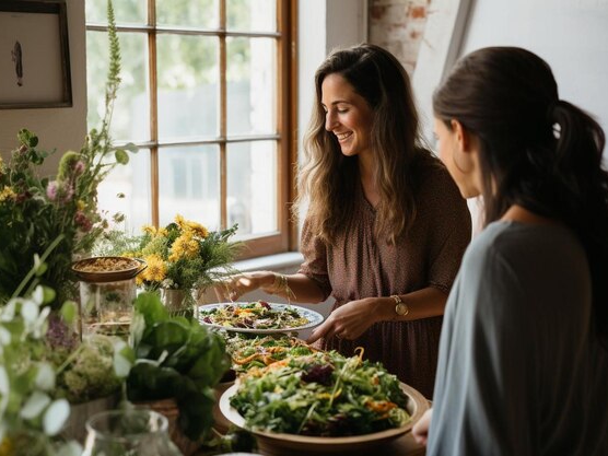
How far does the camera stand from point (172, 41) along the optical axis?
12.6 feet

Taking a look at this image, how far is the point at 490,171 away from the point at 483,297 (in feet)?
0.78

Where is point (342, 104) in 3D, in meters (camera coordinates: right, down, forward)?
(0.12, -0.38, 2.77)

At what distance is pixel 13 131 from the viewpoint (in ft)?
10.1

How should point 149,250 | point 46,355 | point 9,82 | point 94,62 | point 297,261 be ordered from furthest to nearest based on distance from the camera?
point 297,261 → point 94,62 → point 9,82 → point 149,250 → point 46,355

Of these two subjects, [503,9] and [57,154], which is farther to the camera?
[503,9]

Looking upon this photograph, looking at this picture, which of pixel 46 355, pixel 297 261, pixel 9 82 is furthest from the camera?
pixel 297 261

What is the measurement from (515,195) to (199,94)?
2633mm

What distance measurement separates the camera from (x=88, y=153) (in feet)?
6.17

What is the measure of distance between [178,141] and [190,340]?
2.32m

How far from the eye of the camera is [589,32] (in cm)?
381

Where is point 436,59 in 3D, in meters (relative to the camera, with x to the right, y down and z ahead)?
(0.62, -0.78, 4.21)

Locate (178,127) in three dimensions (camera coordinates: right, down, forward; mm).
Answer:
(-541, -435, 3946)

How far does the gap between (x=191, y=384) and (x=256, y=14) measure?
2.82 meters

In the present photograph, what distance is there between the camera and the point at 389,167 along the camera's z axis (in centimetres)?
273

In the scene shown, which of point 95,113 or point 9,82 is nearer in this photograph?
point 9,82

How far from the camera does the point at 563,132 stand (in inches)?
60.6

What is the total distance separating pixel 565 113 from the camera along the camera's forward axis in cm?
154

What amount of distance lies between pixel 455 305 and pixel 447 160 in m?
0.28

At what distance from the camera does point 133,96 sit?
3791 millimetres

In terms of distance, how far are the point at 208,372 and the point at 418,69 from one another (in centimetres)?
288

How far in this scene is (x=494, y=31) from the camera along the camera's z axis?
4135mm

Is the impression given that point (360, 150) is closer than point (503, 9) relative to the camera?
Yes
